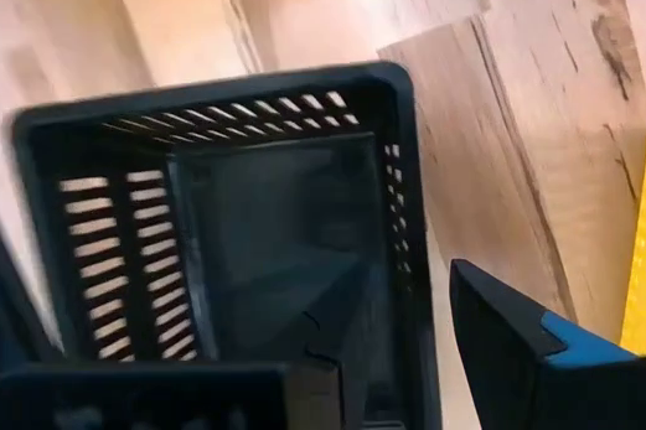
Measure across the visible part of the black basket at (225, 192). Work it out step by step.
Physical size: about 11.1 cm
Opposite edges: (47, 278), (424, 243)
Apparent size = sqrt((424 - 47)^2 + (278 - 243)^2) = 379 px
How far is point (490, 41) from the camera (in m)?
0.143
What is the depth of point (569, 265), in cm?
15.4
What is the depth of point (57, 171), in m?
0.119
